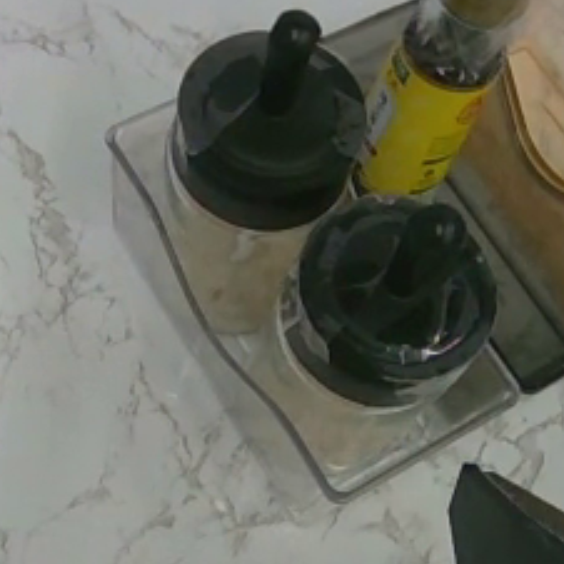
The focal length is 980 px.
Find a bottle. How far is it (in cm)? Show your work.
Position in the image: (447, 61)
Edges: (405, 30), (496, 77)
Size in the image = √((496 − 405)² + (77 − 30)²) = 102 px
True size ≈ 3.5 cm
Distance from the camera = focal length × true size / size in the image = 980 × 3.5 / 102 = 33.6 cm
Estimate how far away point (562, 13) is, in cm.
46.1
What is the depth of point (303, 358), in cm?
29.6
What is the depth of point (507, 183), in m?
0.421
